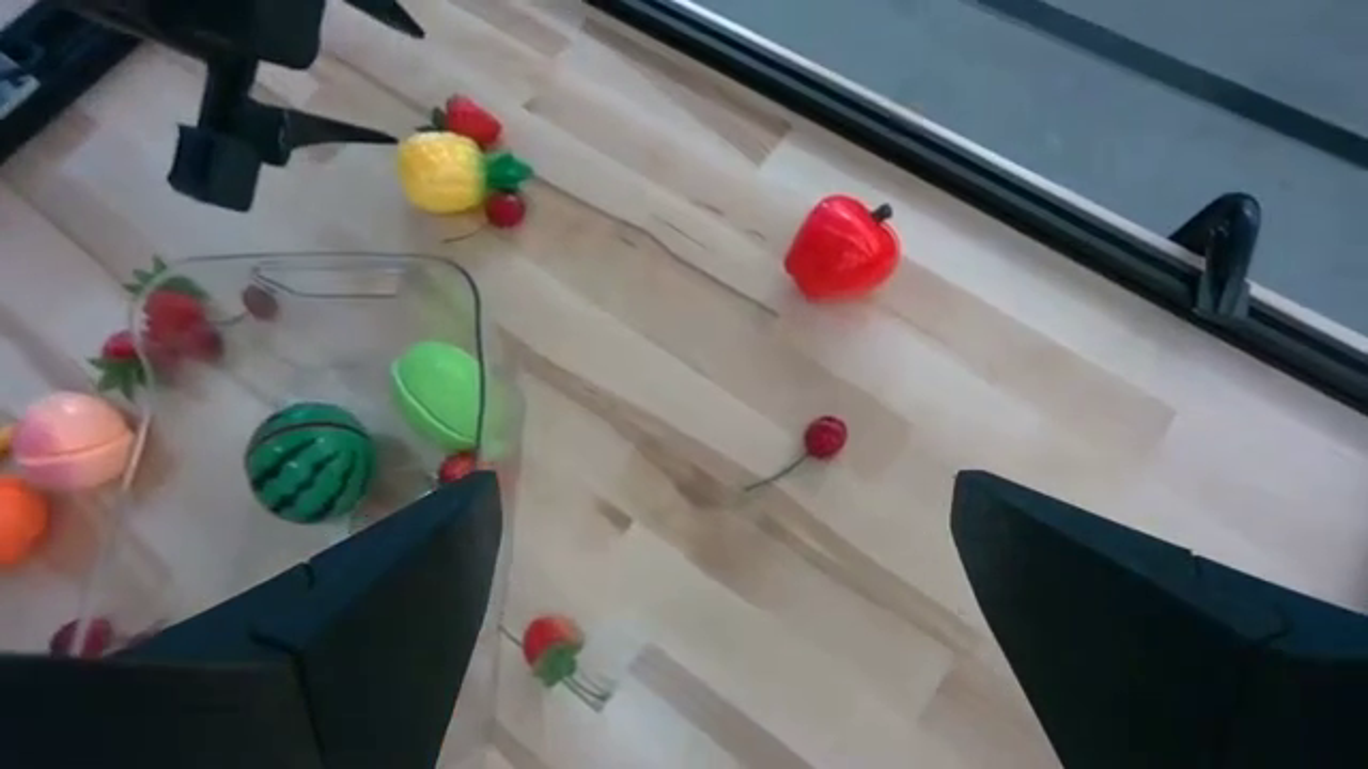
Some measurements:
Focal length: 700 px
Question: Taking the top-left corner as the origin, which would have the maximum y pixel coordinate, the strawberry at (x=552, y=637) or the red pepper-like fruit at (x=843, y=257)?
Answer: the strawberry

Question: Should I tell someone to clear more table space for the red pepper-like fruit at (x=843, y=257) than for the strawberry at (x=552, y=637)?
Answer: yes

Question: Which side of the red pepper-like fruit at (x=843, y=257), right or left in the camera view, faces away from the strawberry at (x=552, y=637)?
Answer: right

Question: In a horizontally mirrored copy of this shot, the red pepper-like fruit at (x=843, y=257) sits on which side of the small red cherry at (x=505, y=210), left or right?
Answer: left

